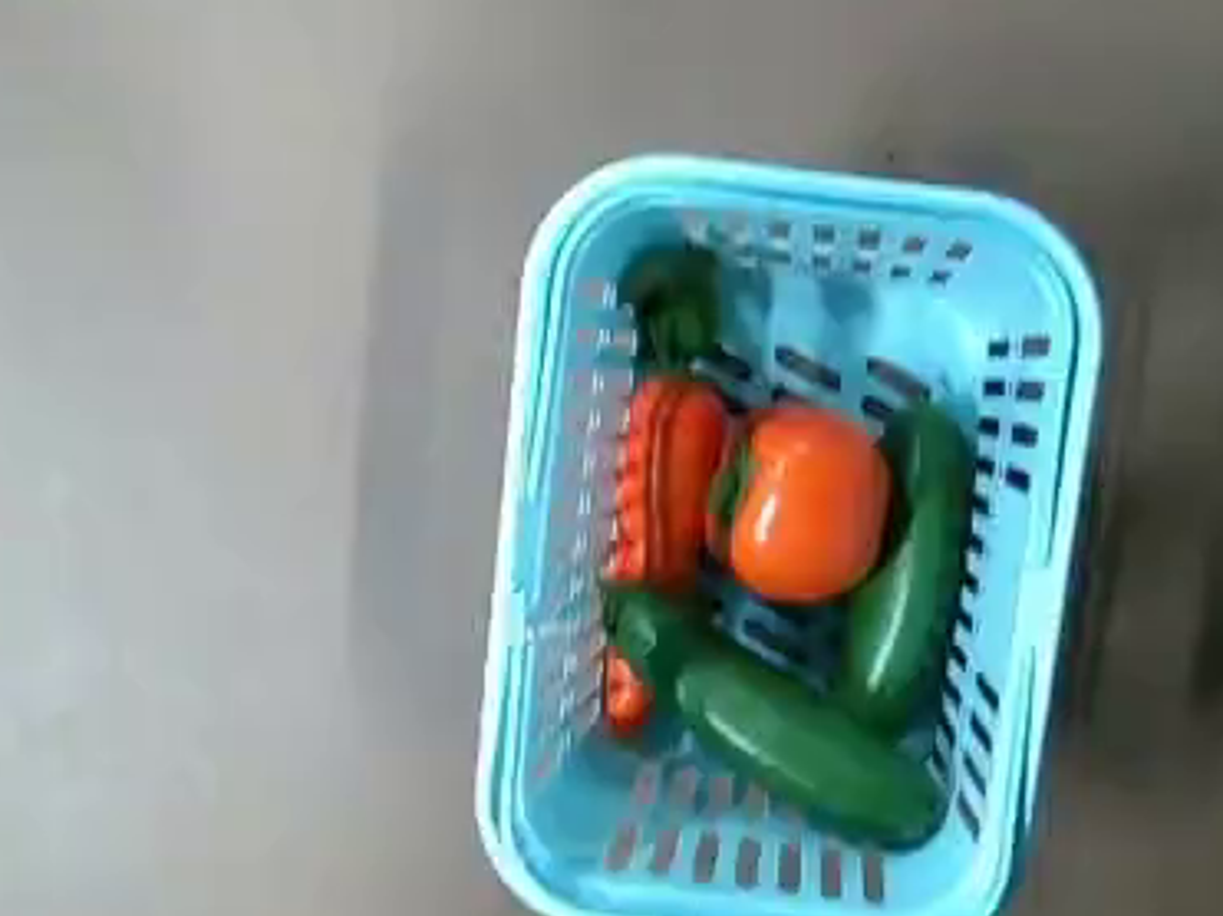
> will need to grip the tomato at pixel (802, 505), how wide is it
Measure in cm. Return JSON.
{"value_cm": 7.1}
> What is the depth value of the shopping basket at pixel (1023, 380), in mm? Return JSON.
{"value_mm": 494}
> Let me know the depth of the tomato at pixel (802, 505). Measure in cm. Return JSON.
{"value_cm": 51.7}
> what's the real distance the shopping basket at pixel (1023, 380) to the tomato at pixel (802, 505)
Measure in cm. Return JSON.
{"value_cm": 10.0}
